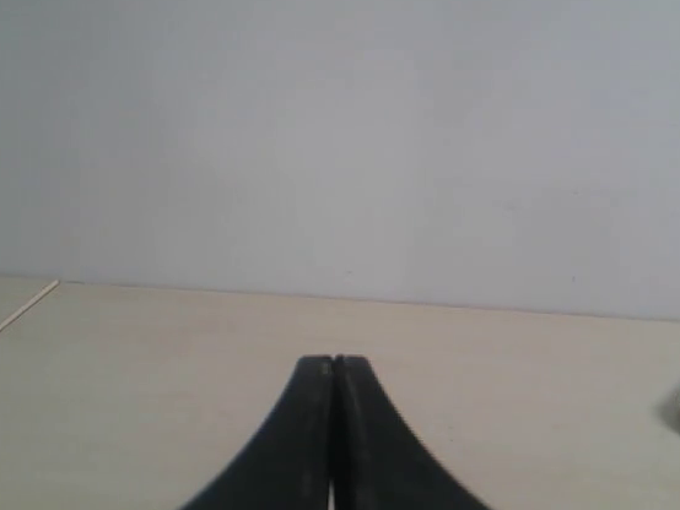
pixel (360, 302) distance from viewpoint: 0.707 meters
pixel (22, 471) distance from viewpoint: 0.427 meters
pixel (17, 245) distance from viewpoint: 0.705 meters
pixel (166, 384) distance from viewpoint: 0.533 meters
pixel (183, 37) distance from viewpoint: 0.596 meters
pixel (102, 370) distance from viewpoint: 0.549 meters
